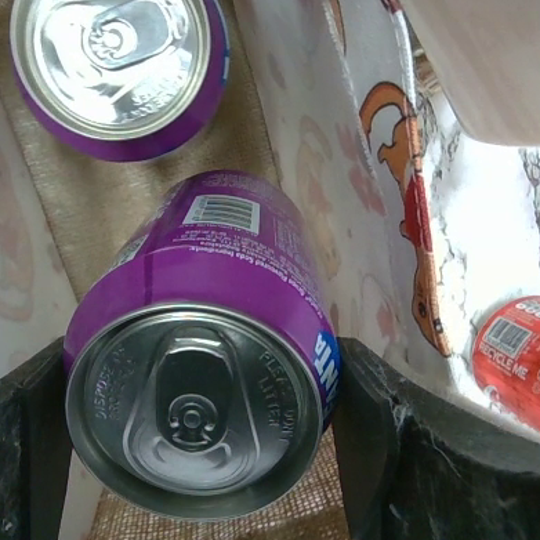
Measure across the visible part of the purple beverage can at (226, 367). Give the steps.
Actual size ≈ 5.7 cm
Opposite edges: (110, 269), (318, 444)
Size in pixels = √((318 - 110)² + (444 - 269)²) = 272 px
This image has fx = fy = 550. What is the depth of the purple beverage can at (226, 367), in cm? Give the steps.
Depth = focal length × actual size / size in pixels = 550 × 5.7 / 272 = 11.5 cm
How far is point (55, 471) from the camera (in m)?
0.116
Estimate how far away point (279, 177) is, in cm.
26.6
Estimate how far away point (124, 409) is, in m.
0.112
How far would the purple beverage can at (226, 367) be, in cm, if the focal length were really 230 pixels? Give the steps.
Depth = focal length × actual size / size in pixels = 230 × 5.7 / 272 = 4.8 cm
